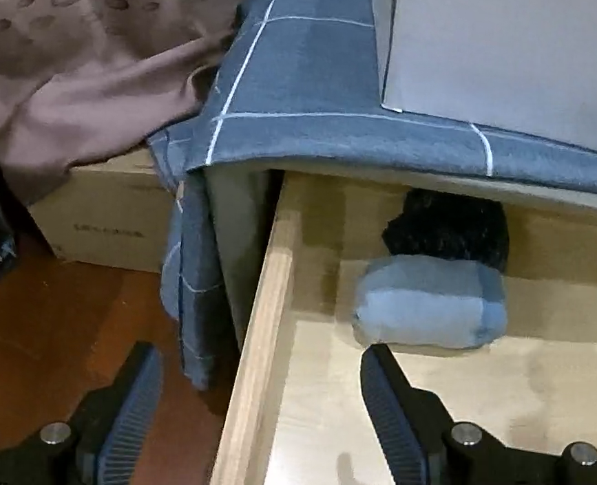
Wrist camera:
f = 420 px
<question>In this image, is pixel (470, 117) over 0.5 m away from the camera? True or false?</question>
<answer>False</answer>
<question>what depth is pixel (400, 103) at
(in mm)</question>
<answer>~203 mm</answer>
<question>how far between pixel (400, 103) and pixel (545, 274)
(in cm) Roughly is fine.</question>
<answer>~22 cm</answer>
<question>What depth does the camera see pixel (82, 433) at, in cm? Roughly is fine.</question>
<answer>~7 cm</answer>
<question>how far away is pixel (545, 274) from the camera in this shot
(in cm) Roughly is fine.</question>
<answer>~32 cm</answer>
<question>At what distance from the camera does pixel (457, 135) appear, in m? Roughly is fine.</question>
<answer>~0.19 m</answer>
